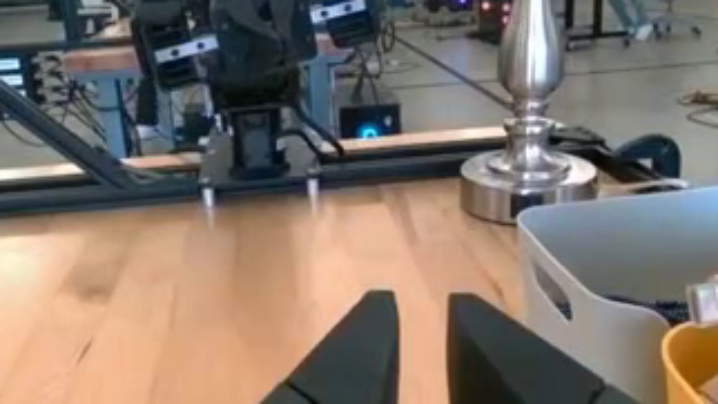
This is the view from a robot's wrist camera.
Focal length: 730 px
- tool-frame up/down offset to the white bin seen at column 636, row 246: down 13.3 cm
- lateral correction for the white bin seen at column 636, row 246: right
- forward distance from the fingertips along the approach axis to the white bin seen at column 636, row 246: 32.6 cm
